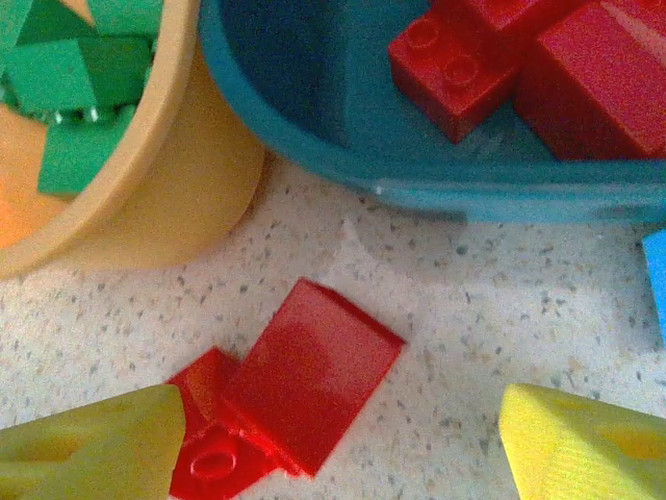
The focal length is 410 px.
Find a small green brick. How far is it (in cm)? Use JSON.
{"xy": [79, 73], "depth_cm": 12.4}
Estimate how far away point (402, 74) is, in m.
0.124
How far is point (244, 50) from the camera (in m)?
0.086
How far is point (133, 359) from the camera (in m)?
0.149
